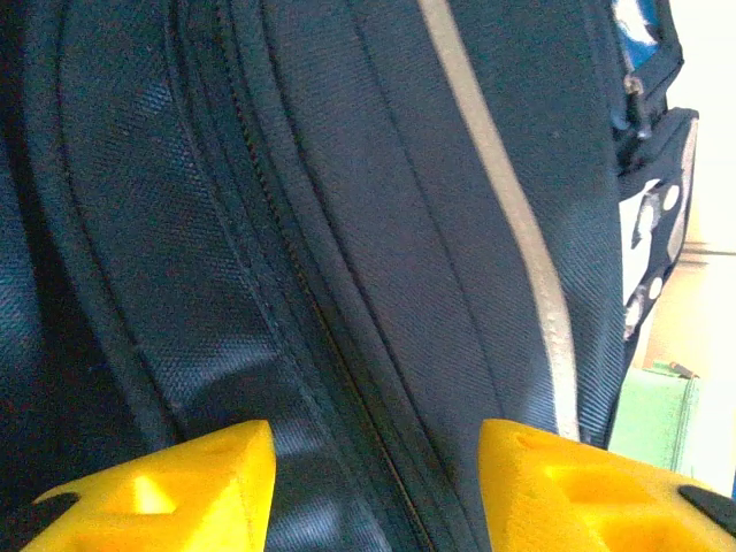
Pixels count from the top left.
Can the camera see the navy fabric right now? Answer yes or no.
yes

